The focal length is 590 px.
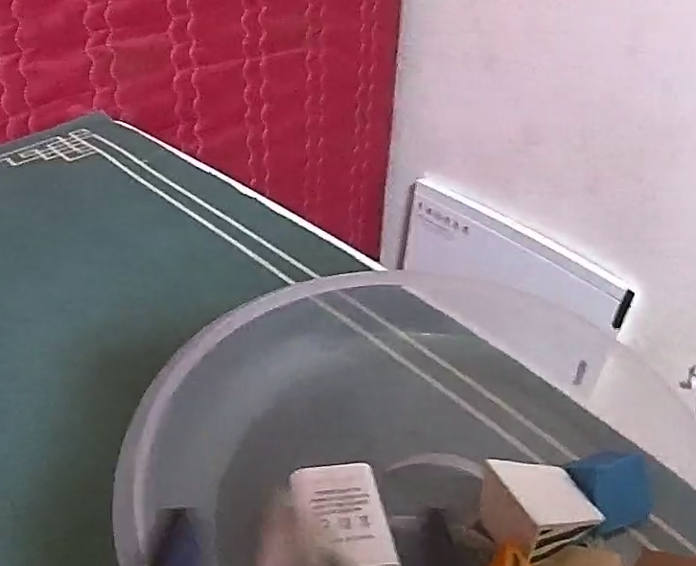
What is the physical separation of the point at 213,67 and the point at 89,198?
1.081 ft

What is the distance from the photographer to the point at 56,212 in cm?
37.9

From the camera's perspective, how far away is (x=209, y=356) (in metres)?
0.223

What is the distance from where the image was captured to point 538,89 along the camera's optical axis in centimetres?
77.3

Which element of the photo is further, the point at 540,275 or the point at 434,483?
the point at 540,275

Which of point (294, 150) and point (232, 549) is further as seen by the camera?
point (294, 150)

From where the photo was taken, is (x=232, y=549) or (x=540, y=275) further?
(x=540, y=275)

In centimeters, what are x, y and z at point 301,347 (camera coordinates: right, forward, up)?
(-2.0, 26.0, -2.8)

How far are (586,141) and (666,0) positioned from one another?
9.18 inches

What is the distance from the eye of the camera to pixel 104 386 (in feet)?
0.820

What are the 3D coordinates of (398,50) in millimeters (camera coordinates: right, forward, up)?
(83, 901, 375)

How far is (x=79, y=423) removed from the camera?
0.753 ft

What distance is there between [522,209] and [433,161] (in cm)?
17.2

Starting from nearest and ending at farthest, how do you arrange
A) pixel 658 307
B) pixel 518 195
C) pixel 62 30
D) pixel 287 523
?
pixel 287 523 → pixel 62 30 → pixel 658 307 → pixel 518 195

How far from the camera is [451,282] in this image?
0.286 m

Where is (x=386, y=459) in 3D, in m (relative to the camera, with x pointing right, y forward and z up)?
(0.016, 0.230, -0.070)

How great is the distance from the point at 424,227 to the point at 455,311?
28.68 inches

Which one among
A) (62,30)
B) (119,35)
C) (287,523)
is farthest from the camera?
(119,35)

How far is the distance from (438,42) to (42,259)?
2.333ft

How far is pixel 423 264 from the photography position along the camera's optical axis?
1038 mm

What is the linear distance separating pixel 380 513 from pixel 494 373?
0.117 m

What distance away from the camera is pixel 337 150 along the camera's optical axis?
891 millimetres

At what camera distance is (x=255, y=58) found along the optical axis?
0.702 meters
